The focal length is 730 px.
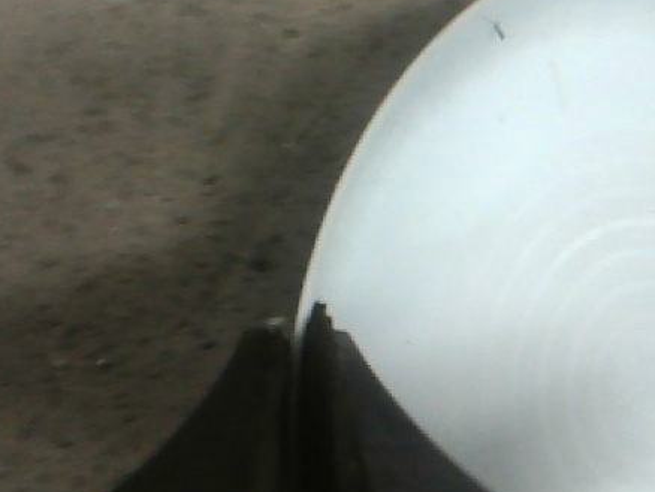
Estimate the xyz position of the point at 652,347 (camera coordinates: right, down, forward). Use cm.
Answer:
(8.0, 2.5, 18.6)

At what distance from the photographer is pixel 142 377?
0.183 metres

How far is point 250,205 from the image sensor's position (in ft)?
0.641

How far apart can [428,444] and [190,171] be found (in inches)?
4.89

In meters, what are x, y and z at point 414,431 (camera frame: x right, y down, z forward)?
(0.010, 0.022, 0.089)

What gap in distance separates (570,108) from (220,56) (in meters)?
0.093

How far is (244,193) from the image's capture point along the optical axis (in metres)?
0.195

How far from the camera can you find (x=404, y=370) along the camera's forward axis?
0.550 ft

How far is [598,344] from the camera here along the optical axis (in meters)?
0.182

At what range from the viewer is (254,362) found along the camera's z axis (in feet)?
0.353

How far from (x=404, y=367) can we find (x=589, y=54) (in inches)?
3.52

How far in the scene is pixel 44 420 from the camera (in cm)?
17.6

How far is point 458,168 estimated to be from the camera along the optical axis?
0.568 ft

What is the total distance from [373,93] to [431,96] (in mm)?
41

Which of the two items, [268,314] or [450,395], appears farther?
[268,314]

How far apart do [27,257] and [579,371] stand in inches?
5.41

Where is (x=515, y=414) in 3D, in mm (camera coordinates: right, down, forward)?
(44, 40, 177)

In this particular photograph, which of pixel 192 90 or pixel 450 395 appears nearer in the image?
pixel 450 395

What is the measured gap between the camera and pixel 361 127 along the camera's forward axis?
0.206 metres

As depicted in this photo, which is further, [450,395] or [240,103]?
[240,103]
